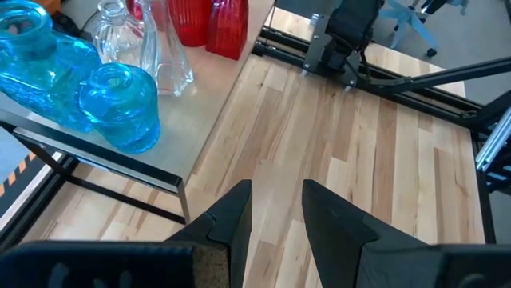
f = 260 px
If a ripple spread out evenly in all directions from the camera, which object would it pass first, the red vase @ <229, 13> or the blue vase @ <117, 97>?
The blue vase.
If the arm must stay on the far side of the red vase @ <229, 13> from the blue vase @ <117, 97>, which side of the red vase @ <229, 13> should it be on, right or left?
Right.
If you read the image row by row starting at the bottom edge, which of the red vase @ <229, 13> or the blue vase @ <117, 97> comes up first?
The blue vase.
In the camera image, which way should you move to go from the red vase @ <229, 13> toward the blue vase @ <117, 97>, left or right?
Left.
